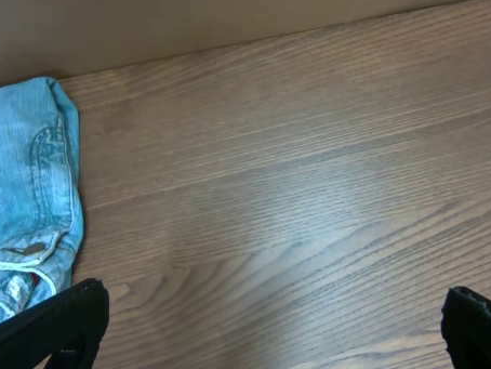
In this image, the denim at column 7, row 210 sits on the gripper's left.
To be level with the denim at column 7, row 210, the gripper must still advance 0.216m.
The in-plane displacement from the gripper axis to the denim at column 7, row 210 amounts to 0.263m left and 0.107m down.
